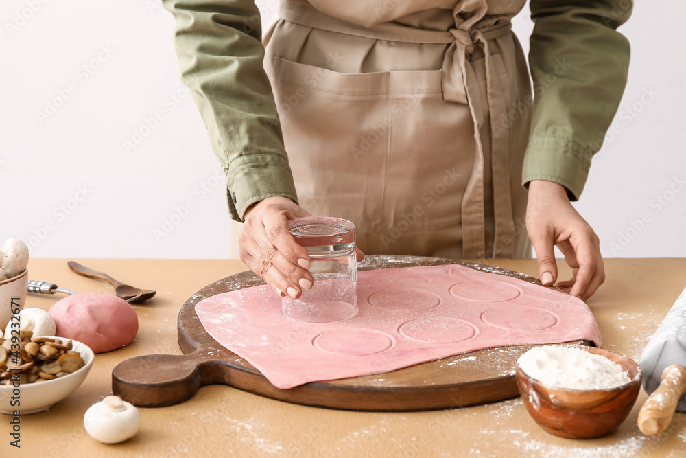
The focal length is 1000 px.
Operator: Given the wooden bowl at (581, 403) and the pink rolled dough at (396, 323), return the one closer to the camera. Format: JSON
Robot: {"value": "wooden bowl"}
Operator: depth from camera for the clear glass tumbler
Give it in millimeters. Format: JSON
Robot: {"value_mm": 1138}
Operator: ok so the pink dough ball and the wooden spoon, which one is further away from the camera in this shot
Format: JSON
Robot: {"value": "wooden spoon"}
